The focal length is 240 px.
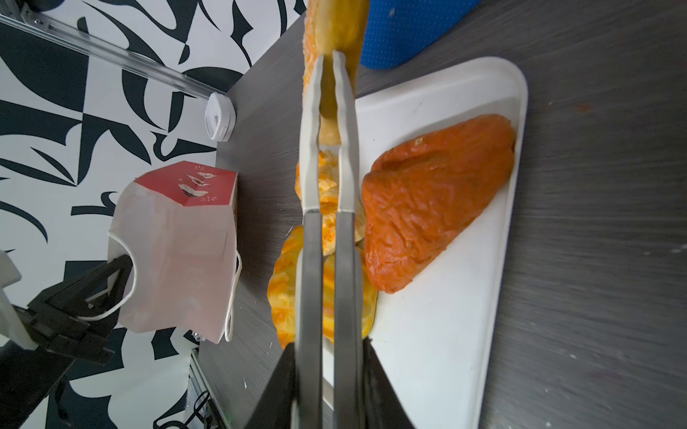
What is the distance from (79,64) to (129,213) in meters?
0.558

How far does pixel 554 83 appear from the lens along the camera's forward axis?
5.82 inches

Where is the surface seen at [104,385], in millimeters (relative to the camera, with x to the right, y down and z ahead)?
(-568, 401, 608)

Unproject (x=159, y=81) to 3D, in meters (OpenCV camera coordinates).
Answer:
(-0.458, -0.345, 0.653)

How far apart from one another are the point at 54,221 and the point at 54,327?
1.602 feet

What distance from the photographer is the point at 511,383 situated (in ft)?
0.498

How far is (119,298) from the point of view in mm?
299

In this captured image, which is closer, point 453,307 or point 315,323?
point 315,323

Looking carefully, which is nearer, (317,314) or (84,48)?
(317,314)

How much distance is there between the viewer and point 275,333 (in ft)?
1.230

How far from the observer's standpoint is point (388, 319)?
220 millimetres

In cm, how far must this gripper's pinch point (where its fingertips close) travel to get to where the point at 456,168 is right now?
13.2

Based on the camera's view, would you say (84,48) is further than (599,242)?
Yes

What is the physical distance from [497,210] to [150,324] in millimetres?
411

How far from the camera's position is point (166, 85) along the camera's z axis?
2.197 ft

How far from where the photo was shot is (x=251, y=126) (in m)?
0.514

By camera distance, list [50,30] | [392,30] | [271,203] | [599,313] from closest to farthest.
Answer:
[599,313] < [392,30] < [271,203] < [50,30]

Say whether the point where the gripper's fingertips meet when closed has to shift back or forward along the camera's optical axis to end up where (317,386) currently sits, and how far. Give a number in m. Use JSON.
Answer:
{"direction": "back", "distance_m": 0.022}

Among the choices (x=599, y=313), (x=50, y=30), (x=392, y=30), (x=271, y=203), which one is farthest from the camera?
(x=50, y=30)

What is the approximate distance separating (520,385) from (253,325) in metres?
0.394

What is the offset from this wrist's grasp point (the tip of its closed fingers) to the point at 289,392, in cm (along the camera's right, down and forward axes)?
(-1.0, -0.2, -2.3)

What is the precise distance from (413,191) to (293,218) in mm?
224

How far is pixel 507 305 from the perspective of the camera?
15.7 centimetres

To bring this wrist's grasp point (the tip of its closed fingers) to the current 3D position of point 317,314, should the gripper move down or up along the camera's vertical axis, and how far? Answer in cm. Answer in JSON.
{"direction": "up", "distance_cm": 2.1}

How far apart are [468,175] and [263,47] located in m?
0.545

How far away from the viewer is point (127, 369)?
2.091ft

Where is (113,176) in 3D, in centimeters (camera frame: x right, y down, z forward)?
(-54.3, -9.5, 60.9)
